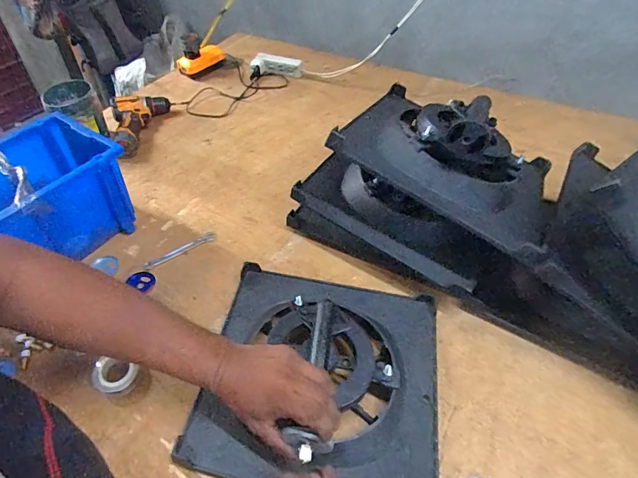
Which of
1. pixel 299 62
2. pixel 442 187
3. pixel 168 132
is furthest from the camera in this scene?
pixel 299 62

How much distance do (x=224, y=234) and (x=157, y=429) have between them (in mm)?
344

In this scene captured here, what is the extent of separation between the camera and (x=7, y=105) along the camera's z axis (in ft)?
6.767

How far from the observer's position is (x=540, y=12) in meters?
0.972

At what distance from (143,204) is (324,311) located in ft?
1.539

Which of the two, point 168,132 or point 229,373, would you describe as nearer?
point 229,373

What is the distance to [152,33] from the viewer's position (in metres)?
1.414

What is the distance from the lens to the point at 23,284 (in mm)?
316

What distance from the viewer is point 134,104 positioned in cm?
92.8

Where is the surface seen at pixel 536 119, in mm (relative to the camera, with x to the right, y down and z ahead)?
(474, -269, 985)

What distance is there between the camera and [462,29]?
1051 mm

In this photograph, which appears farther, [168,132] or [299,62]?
[299,62]

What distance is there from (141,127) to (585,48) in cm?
102.0

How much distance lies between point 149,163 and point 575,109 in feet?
3.240

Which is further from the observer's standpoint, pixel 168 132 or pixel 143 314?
pixel 168 132

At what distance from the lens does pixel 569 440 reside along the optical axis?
1.806ft

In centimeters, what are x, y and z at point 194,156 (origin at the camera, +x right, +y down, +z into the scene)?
(-28.7, -18.8, 89.2)

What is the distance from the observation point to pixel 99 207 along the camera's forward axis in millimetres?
646

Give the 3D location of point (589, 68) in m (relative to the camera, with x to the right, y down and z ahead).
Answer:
(0.588, -0.381, 0.992)

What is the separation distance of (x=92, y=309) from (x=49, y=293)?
40 mm

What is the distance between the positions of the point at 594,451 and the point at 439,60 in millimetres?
914

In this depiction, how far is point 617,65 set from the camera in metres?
0.970

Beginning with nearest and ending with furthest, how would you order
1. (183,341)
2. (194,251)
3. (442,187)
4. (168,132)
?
(183,341) < (442,187) < (194,251) < (168,132)
